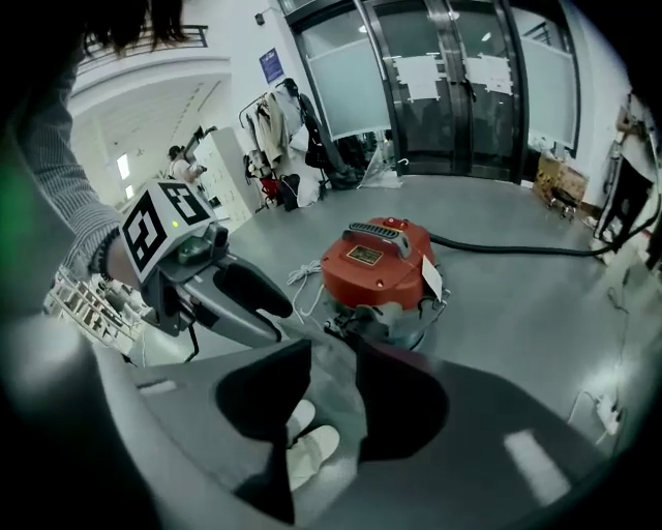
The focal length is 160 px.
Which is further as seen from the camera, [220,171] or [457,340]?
[220,171]

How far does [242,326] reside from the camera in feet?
0.413

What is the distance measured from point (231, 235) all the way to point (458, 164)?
322.3cm

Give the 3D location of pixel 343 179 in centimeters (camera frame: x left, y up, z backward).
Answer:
(-16.0, 109.2, -186.5)

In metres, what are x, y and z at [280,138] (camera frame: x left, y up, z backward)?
(0.573, 1.426, -1.437)

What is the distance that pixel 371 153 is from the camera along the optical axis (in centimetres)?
209.4

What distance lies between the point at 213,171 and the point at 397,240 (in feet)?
11.258

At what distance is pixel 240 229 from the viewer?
6.721 feet

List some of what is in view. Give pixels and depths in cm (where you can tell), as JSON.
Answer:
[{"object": "black hose", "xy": [518, 249]}, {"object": "red vacuum cleaner", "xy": [375, 263], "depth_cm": 26.6}]

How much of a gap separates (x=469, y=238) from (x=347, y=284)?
103.1cm

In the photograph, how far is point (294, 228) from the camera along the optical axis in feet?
4.905

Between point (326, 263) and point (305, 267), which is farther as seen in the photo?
point (305, 267)

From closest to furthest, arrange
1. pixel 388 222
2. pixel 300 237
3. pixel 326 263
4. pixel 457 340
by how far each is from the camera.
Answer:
pixel 326 263
pixel 388 222
pixel 457 340
pixel 300 237

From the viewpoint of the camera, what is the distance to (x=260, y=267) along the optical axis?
1.158m

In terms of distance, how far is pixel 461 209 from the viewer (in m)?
1.036

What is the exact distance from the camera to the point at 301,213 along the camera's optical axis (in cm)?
172.7

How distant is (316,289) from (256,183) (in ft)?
8.835

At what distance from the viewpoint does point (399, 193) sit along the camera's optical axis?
1489 millimetres
